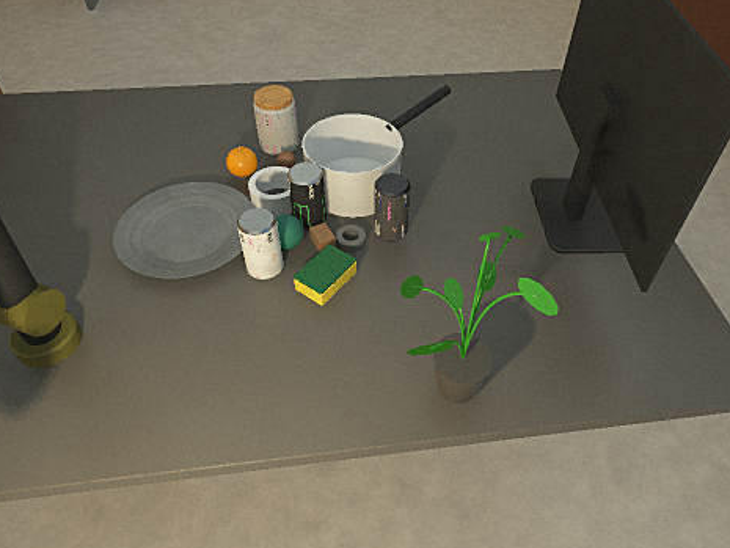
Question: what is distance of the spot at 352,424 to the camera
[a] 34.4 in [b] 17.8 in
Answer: [a] 34.4 in

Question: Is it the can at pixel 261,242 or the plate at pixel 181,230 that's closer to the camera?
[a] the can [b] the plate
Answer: [a] the can

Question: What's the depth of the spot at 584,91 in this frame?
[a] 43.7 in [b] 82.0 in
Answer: [a] 43.7 in

